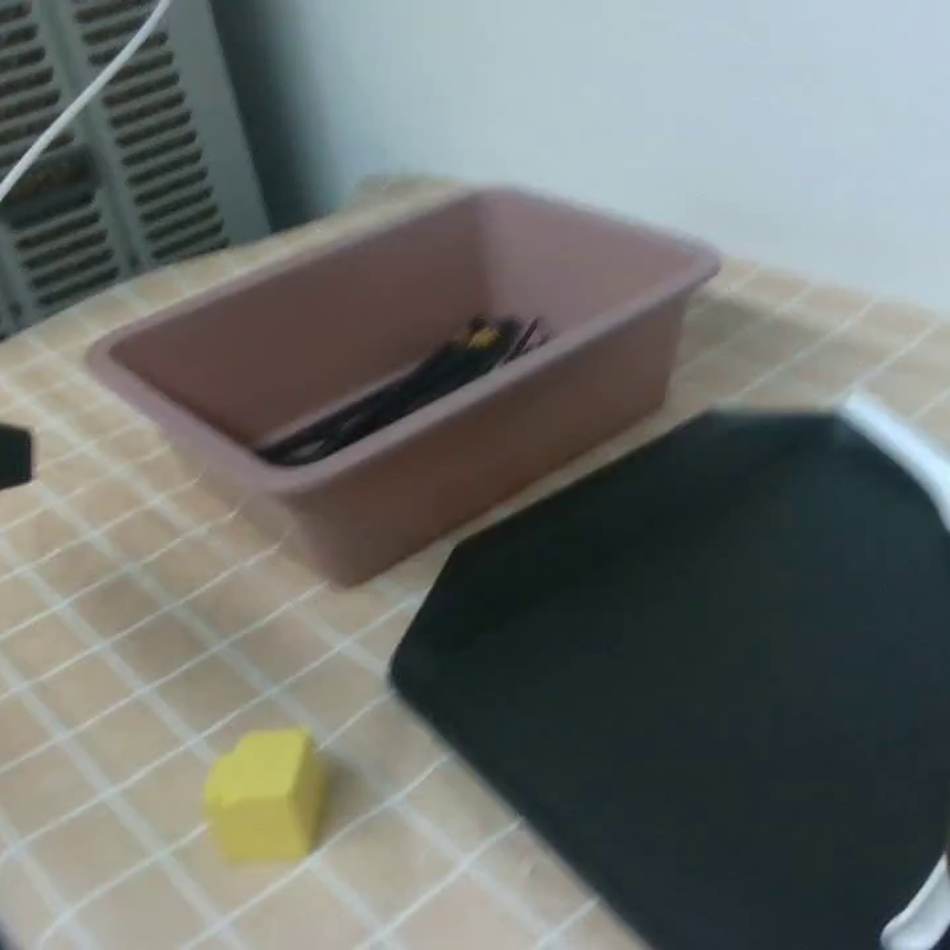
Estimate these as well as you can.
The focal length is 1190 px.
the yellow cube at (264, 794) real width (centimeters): 5
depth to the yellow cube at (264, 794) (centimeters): 47
